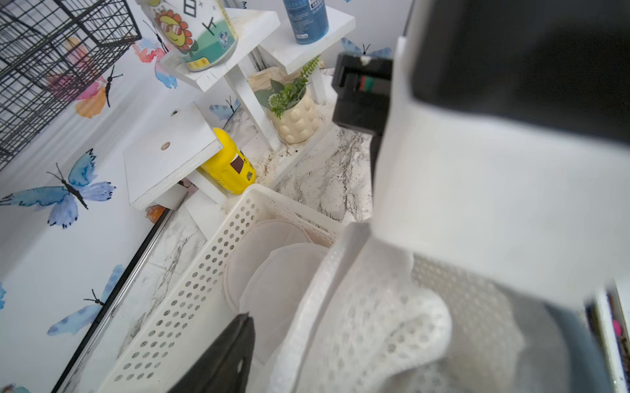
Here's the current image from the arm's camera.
the potted plant forward separation from the gripper tips along the approach axis (cm) = 39.0
the potted plant left-right relation to gripper = left
up-down alignment to the potted plant, tool frame (cm) = up: 3.7
range to the white perforated basket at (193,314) from gripper tips (cm) = 34.9
